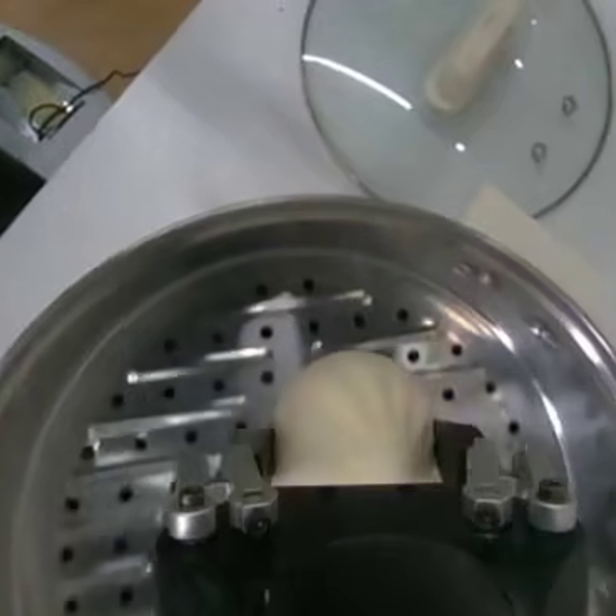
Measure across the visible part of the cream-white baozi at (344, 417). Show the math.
Actual size ≈ 6.6 cm
Endpoints: (275, 419), (432, 416)
Apparent size = sqrt((432 - 275)^2 + (419 - 416)^2) = 157 px
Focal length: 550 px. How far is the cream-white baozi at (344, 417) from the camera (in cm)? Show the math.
Distance = focal length * actual size / apparent size = 550 * 6.6 / 157 = 23.1 cm
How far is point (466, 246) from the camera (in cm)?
25.1
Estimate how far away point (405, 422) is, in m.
0.223
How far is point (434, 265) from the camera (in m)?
0.276
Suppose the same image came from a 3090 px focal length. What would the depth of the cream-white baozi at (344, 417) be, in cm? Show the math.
Distance = focal length * actual size / apparent size = 3090 * 6.6 / 157 = 129.9 cm
